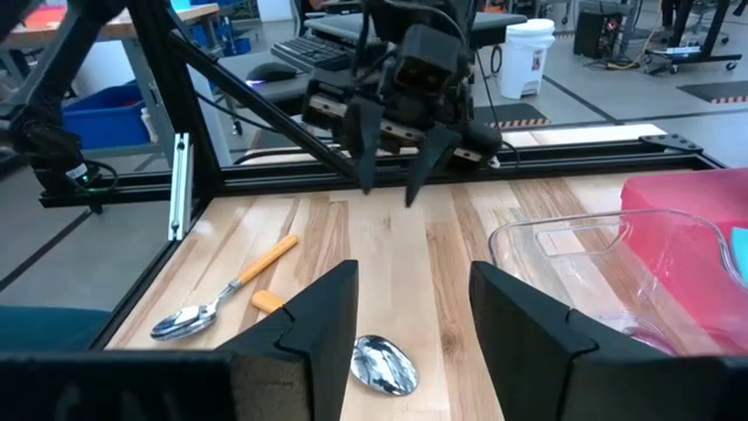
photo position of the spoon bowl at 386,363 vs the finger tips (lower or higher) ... lower
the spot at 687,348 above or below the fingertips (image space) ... below
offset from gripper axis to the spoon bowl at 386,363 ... 5 millimeters left and 175 millimeters down
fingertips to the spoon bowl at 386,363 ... 236 millimeters
